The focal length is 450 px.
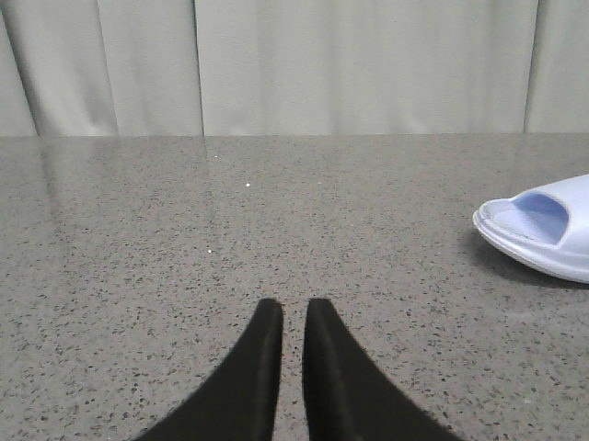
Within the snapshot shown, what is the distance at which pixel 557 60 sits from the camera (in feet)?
1.863

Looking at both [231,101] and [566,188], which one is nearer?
[566,188]

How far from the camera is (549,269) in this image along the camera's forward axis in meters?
0.275

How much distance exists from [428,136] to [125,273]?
0.444 metres

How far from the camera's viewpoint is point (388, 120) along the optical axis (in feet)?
2.020

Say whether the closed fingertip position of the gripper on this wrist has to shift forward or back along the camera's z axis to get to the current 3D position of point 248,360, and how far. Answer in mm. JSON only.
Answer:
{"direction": "back", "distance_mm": 34}

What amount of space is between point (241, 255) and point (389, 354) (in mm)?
133

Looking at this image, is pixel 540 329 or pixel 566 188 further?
pixel 566 188

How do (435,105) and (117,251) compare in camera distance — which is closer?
(117,251)

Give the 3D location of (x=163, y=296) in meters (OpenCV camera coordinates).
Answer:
(-0.081, 0.058, 0.280)

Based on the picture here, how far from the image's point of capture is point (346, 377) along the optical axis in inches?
3.08

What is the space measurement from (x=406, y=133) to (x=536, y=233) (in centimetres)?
33.3

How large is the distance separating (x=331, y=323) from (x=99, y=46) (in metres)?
0.594

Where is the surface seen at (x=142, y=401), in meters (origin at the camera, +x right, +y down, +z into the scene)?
(-0.069, 0.090, 0.206)

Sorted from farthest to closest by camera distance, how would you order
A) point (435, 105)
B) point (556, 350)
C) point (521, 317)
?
1. point (435, 105)
2. point (521, 317)
3. point (556, 350)

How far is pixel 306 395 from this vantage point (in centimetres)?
10.5

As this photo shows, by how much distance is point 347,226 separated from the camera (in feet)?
1.197

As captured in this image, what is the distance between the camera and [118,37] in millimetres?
578

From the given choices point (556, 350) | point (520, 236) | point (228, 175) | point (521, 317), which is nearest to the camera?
point (556, 350)

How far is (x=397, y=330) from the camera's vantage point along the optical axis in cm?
24.8

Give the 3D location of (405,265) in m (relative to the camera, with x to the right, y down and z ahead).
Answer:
(0.075, 0.043, 0.308)

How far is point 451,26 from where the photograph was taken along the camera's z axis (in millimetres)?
565

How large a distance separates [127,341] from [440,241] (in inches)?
8.84

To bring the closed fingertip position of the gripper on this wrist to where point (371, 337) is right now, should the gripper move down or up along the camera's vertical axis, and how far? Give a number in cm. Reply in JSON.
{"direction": "down", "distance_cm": 3.9}

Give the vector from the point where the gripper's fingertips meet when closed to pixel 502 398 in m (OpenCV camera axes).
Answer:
(0.093, 0.055, 0.089)

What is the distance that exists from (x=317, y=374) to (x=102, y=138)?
0.614 m

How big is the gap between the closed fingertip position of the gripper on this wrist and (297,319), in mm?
145
